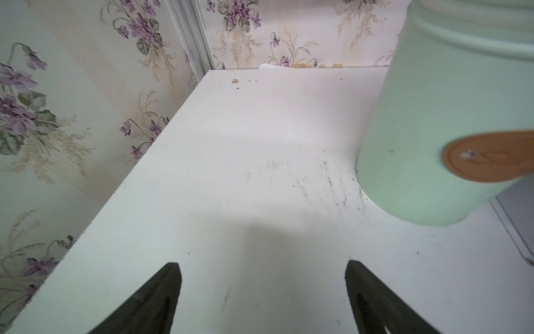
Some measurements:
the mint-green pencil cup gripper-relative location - 9.8 cm right, then 7.8 cm up, then 3.7 cm forward
